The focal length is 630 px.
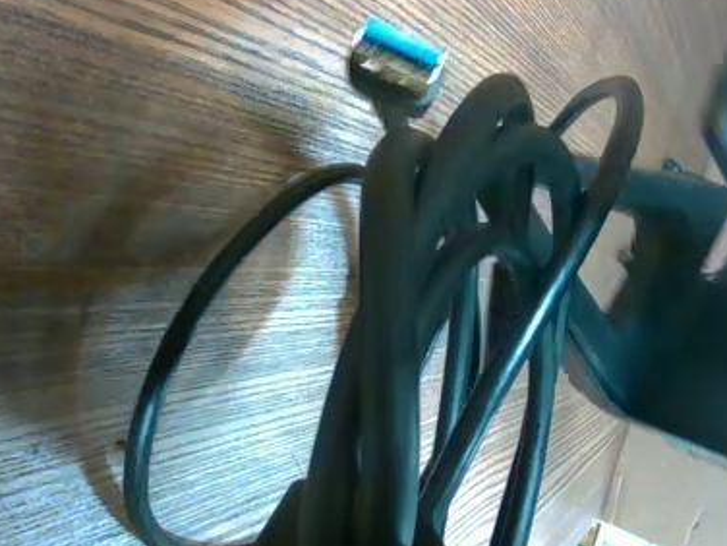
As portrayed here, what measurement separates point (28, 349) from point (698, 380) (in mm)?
147

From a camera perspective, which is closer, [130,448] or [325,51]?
[130,448]

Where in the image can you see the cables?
[478, 212]

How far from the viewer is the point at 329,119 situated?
0.597 ft

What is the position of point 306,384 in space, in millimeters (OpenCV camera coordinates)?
(-19, 37, 205)

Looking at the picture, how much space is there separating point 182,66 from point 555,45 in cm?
22.3

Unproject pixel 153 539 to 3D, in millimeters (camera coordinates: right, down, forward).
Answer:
(-54, 69, 159)

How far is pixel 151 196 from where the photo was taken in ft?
0.455

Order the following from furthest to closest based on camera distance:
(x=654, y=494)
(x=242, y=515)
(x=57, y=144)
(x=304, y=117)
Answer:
1. (x=654, y=494)
2. (x=242, y=515)
3. (x=304, y=117)
4. (x=57, y=144)

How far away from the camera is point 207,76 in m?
0.143

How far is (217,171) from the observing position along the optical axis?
6.01 inches

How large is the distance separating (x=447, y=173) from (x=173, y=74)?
7.7 centimetres

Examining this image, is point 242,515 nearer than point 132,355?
No

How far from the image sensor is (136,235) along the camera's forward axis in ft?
0.452

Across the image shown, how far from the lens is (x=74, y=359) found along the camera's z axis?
132 mm

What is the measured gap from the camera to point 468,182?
9.1 cm

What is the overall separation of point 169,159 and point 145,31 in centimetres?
2.7

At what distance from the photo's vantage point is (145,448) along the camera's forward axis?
0.149 m
